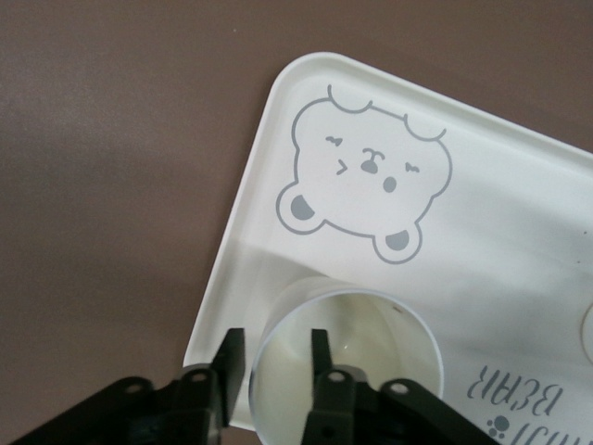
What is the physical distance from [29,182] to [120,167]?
0.05 meters

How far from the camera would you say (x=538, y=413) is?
0.24 meters

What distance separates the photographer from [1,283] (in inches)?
7.90

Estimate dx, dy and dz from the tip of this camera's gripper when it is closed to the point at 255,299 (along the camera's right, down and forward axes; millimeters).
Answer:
(-16, -19, 48)

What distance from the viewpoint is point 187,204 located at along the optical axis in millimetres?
210

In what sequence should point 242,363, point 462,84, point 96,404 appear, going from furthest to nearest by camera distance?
1. point 462,84
2. point 242,363
3. point 96,404

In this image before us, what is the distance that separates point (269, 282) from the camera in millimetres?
212

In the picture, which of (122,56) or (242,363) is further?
(122,56)

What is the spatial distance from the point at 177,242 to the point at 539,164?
23.1cm

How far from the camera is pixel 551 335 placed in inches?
9.25

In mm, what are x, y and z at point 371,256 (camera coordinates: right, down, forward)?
(44, 18, 219)

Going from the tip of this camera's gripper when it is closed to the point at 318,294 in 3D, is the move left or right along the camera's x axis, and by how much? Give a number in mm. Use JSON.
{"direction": "right", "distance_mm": 18}

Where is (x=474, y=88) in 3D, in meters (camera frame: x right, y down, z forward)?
(0.111, -0.087, 0.225)

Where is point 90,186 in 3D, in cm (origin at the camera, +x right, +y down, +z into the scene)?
(-11.9, -2.3, 20.4)

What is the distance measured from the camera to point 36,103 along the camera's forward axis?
199mm

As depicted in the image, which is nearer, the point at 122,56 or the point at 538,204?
the point at 122,56

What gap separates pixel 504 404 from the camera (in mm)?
233

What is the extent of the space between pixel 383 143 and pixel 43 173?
19.7 centimetres

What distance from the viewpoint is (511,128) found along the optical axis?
0.711ft

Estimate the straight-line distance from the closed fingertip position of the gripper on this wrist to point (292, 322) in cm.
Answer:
4.8

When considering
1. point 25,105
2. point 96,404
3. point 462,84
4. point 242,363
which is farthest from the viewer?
point 462,84

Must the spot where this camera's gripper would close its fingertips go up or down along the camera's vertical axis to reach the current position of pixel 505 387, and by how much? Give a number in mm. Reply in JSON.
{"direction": "down", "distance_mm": 43}

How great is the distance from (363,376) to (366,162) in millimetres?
128

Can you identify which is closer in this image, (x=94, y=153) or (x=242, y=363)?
(x=242, y=363)

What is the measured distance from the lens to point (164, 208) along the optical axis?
208 mm

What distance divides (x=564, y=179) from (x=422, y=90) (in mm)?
113

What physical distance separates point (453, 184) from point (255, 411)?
0.566ft
